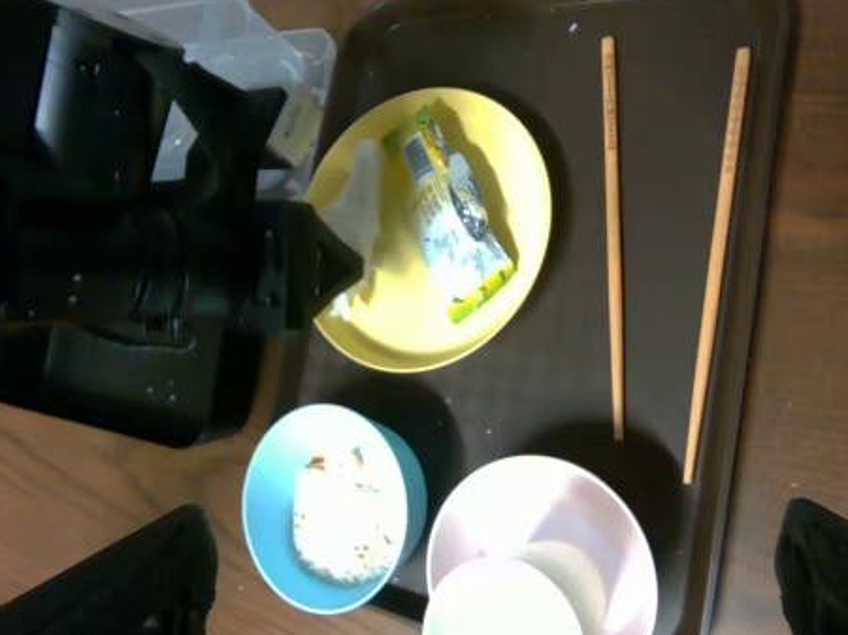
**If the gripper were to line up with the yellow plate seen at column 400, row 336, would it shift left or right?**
left

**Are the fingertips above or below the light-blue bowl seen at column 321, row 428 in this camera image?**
below

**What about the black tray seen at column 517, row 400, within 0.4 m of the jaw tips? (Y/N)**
Y

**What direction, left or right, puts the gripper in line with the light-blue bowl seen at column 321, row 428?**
left

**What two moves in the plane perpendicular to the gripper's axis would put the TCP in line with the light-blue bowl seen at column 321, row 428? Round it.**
left 11 cm / down 15 cm

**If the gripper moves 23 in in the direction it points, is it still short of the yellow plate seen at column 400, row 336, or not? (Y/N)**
N

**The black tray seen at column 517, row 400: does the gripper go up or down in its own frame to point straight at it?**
down

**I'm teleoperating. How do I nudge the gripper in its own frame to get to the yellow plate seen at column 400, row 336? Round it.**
left 6 cm / down 10 cm / forward 29 cm

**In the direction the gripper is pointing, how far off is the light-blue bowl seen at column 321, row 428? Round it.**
26 cm

